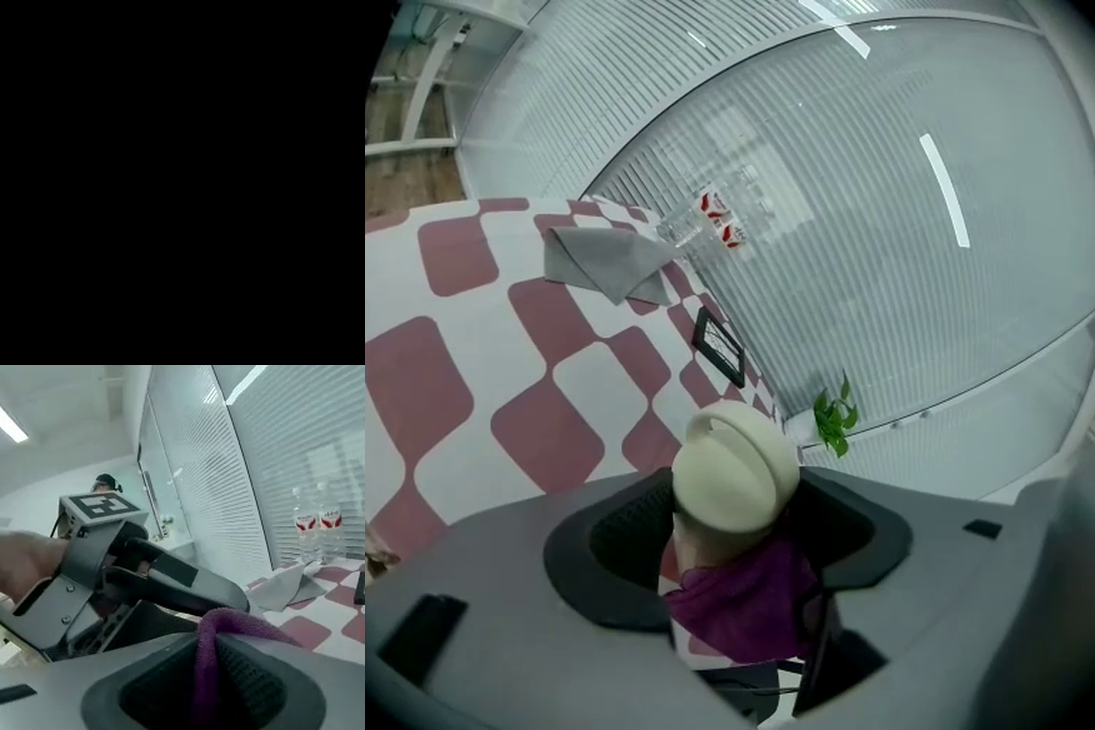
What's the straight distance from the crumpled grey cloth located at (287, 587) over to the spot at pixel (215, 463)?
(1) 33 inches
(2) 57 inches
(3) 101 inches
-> 1
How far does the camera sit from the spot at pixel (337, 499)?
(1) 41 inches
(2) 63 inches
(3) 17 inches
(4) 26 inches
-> 3
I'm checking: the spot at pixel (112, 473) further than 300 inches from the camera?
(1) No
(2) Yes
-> 1
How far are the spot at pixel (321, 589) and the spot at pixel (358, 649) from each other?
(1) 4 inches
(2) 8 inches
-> 2
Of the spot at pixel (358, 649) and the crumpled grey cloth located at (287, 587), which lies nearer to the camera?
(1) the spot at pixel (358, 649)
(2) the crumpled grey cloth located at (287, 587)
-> 1
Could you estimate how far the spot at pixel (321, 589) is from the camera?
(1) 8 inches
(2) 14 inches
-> 2
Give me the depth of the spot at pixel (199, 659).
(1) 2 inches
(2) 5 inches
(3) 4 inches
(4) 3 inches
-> 3
